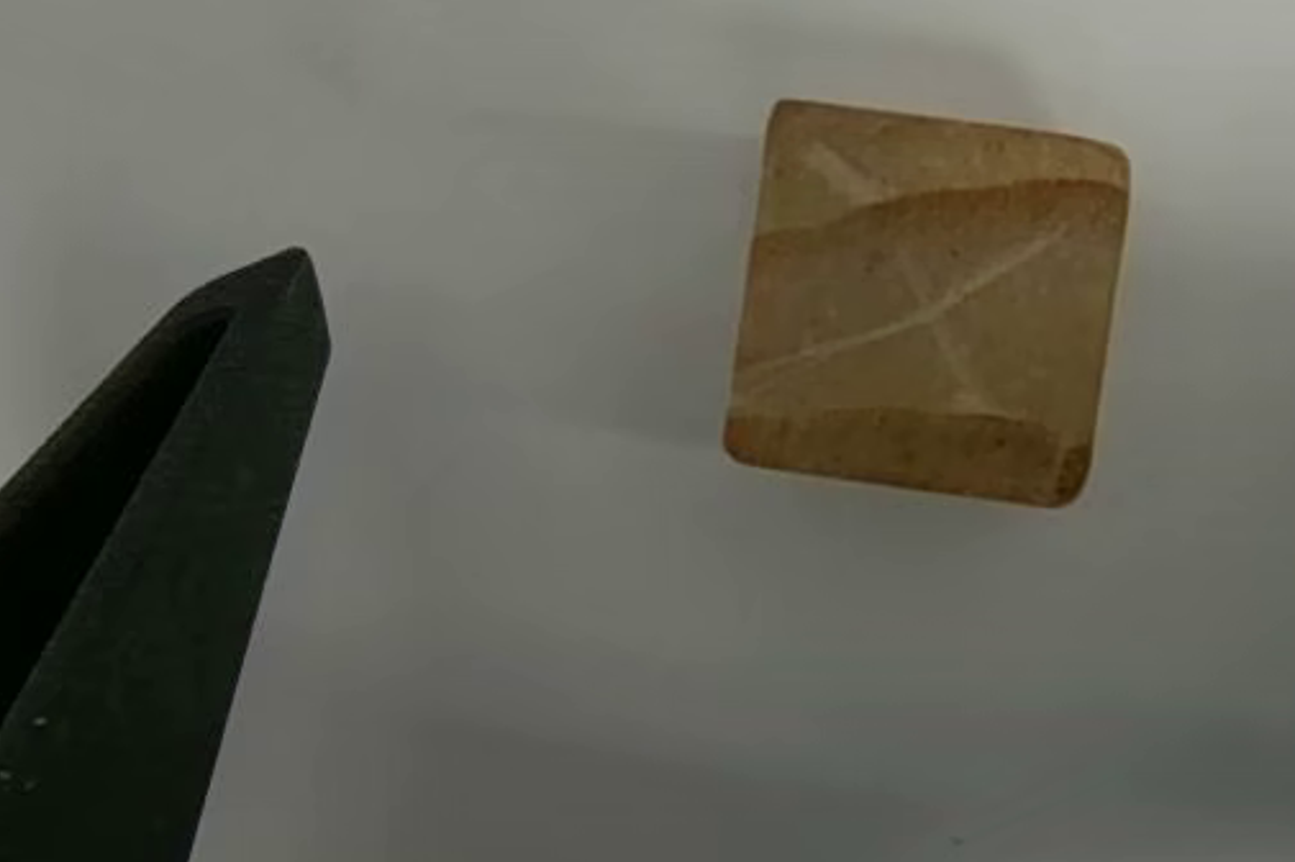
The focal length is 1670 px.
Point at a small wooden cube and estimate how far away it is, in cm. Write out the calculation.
Position in the image: (929, 298)
Opposite edges: (903, 487), (955, 119)
Apparent span = √((955 − 903)² + (487 − 119)²) = 372 px
Actual span ≈ 2.5 cm
Distance = focal length × actual span ÷ apparent span = 1670 × 2.5 ÷ 372 = 11.2 cm
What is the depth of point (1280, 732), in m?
0.14
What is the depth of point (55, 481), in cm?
9.1
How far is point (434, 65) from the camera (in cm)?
14.7
